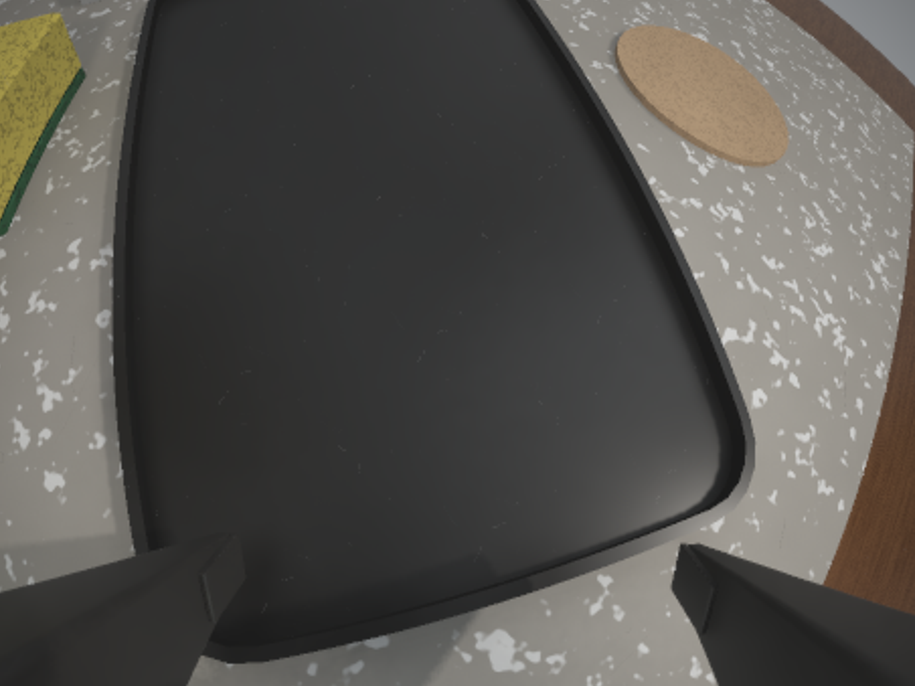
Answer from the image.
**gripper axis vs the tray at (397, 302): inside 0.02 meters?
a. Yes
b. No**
b

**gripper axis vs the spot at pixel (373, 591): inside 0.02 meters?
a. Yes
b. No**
b

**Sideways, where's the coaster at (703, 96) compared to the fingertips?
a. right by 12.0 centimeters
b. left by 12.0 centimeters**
a

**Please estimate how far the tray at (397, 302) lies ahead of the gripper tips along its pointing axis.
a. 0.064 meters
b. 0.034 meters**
a

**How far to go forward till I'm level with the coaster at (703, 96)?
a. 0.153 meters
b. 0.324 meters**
a

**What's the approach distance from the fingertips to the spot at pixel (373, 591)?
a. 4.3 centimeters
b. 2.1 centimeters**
b

